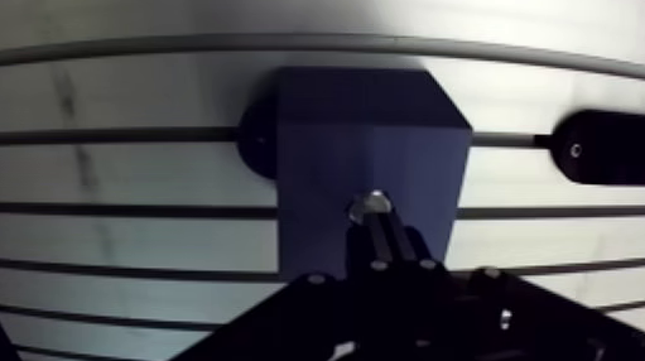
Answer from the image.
In this image, which is closer: the point at x=67, y=216 or the point at x=211, y=304?
the point at x=67, y=216
Report the point-to-point distance between the bench seen at x=78, y=171 and the point at x=192, y=318. In centimeters, please.
13.2 cm
i need the depth for the point at x=192, y=318
In centimeters, please.
32.2 cm
Any idea how far the point at x=461, y=41 is from the point at x=601, y=357? In centimeters, please.
17.6 cm
How far is the point at x=67, y=216 from the point at x=212, y=96? In centimeters, please.
12.7 cm
Distance of the bench seen at x=78, y=171 from the lens? In centimeters, please.
25.7 cm
In this picture, how far from the camera is the point at x=636, y=297? In centimeters, please.
34.2 cm
Report the depth value at the point at x=601, y=357. In centimeters, please.
10.0 cm
